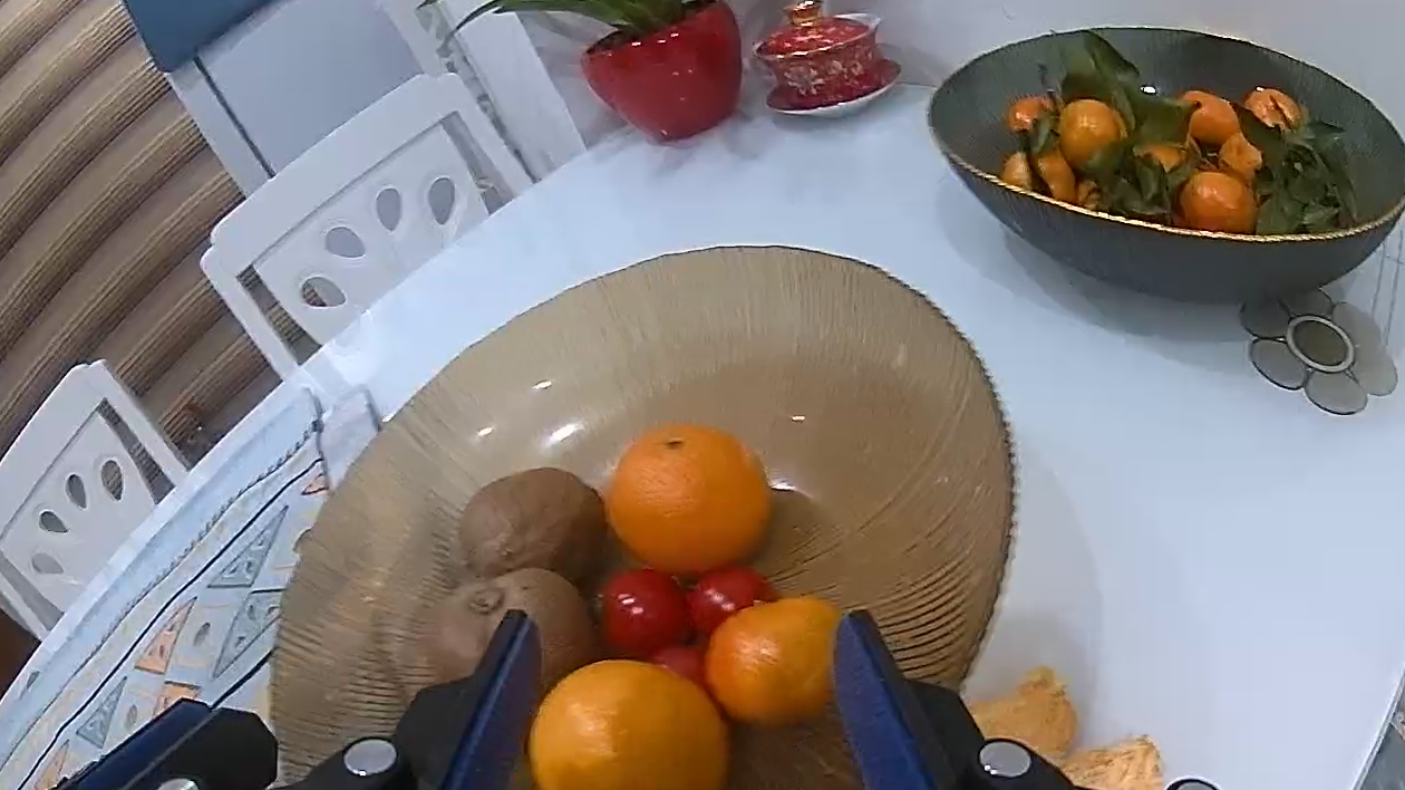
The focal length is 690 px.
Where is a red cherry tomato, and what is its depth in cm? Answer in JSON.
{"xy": [640, 603], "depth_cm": 22.7}
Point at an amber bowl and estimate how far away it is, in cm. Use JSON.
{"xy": [863, 401], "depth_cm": 24.4}
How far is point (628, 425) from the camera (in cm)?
31.3
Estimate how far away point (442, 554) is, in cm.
30.0
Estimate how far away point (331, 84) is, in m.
0.94
